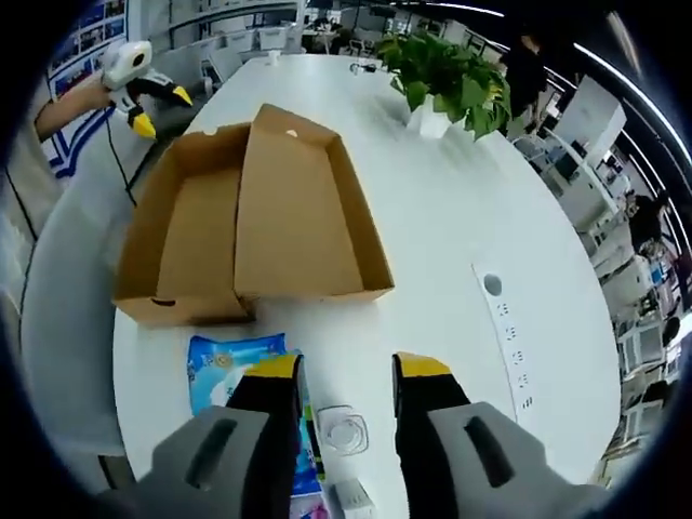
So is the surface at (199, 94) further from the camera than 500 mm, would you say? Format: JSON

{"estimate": true}

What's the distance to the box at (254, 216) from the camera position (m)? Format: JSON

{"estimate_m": 0.218}

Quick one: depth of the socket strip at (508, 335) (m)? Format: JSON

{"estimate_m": 0.270}

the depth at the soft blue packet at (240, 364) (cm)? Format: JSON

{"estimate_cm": 18.3}

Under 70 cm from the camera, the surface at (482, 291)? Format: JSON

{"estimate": true}

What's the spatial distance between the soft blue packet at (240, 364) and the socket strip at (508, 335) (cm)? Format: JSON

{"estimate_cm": 36.2}

